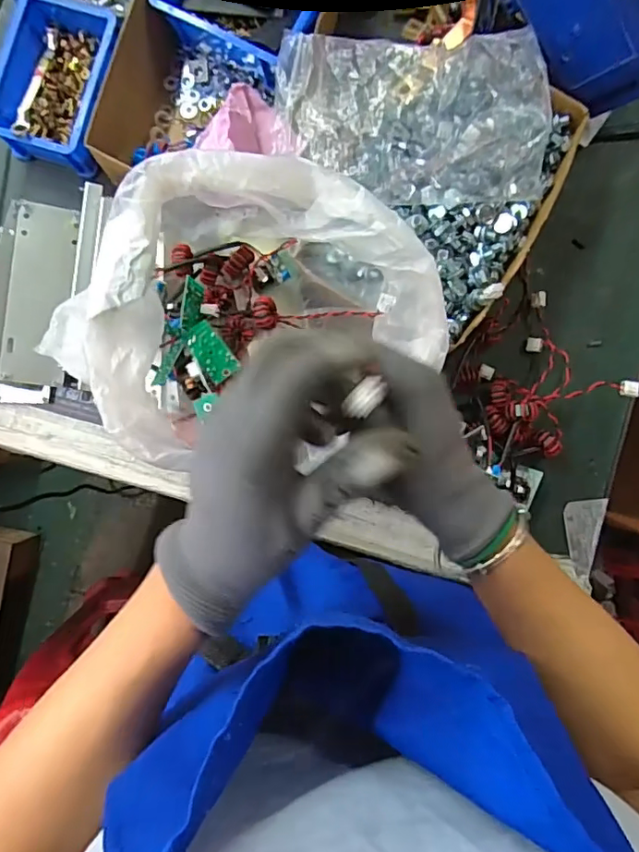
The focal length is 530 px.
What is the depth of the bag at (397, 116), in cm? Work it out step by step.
Edges: (276, 108), (550, 99)
True size ≈ 24.2 cm
Apparent size = √((550 − 276)² + (108 − 99)²) = 274 px
Depth = focal length × true size ÷ apparent size = 530 × 24.2 ÷ 274 = 46.8 cm
